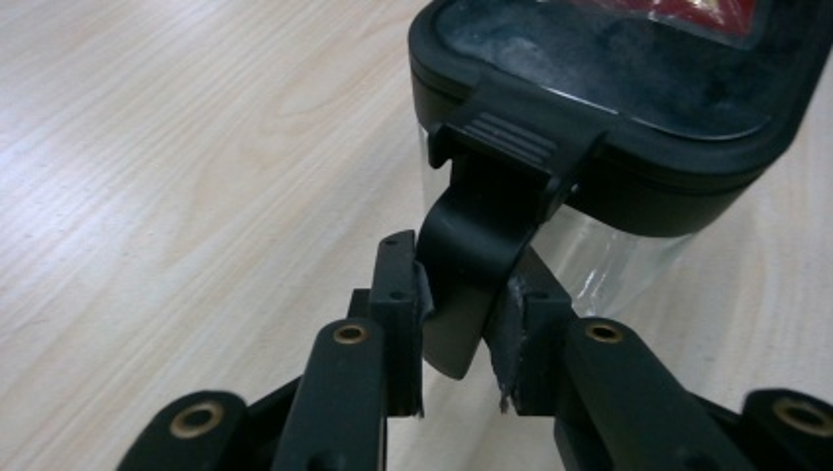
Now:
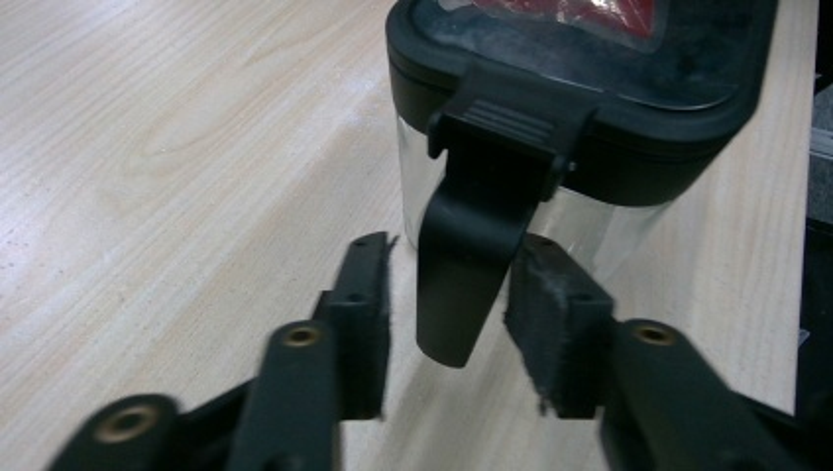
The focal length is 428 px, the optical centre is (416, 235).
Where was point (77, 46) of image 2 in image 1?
[208, 20]
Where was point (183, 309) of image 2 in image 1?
[327, 251]
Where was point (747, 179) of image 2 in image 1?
out of view
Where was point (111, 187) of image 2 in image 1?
[251, 143]
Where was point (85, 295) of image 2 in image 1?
[239, 235]
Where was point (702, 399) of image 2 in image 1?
on the gripper
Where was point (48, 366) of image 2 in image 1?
[214, 293]
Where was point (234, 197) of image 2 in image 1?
[364, 155]
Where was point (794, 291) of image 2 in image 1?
out of view
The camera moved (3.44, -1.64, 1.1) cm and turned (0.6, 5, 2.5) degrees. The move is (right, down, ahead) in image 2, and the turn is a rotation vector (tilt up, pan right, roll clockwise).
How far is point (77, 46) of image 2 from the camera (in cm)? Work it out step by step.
In image 1: (208, 20)
Lens distortion: small
Without the rotation = (208, 20) rotated by (-0.6, -5, -2.5) degrees = (151, 26)
Shift in x = 151 - 77 = 74 px
Pixels from centre = 151 - 416 = -265 px
Depth = (focal length * move right - pixels from centre * move ahead) / shift = (428 * 3.44 - (-265) * 1.1) / 74 = (1472.32 - (-291.5)) / 74 = 1763.82 / 74 = 23.8 cm
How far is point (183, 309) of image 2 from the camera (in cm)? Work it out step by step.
In image 1: (327, 251)
Lens distortion: small
Without the rotation = (327, 251) rotated by (-0.6, -5, -2.5) degrees = (288, 261)
Shift in x = 288 - 183 = 105 px
Pixels from centre = 288 - 416 = -128 px
Depth = (focal length * move right - pixels from centre * move ahead) / shift = (428 * 3.44 - (-128) * 1.1) / 105 = (1472.32 - (-140.8)) / 105 = 1613.12 / 105 = 15.4 cm
